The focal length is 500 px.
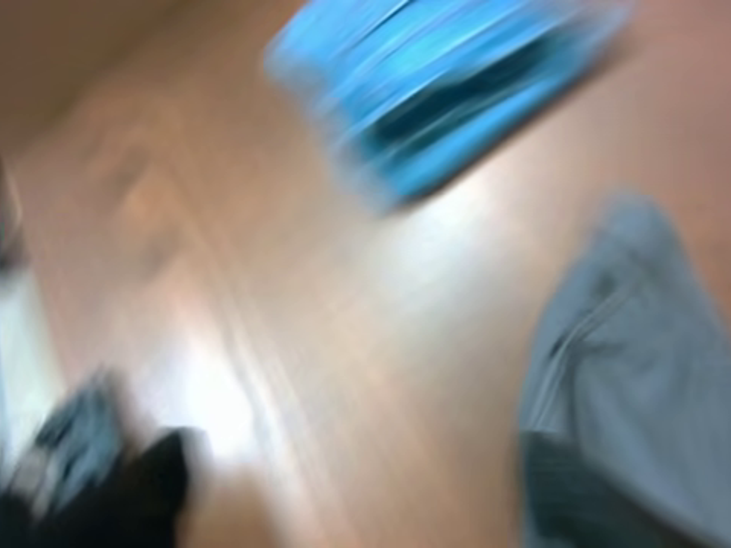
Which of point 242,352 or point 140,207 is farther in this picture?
point 140,207

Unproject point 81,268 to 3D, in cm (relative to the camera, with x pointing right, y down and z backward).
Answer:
(-30.9, -0.6, -52.8)

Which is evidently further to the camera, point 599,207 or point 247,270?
point 247,270

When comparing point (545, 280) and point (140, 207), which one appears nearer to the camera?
point (545, 280)

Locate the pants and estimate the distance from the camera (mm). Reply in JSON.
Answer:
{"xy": [651, 366], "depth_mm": 320}

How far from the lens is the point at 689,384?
1.016 feet

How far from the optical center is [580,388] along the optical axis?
12.93 inches

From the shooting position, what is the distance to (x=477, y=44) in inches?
15.08

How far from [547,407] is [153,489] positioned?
303 millimetres

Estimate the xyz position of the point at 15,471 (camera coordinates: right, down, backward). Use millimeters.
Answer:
(-337, 190, -466)

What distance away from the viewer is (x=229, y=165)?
502mm

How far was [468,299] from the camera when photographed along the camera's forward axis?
0.37 metres

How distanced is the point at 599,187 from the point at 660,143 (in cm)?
5.4

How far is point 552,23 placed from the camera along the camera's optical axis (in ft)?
1.23

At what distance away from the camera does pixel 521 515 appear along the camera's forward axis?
31.6 centimetres

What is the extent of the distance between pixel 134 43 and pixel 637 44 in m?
0.58

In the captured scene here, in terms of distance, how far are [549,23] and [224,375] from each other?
384mm

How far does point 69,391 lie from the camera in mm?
476
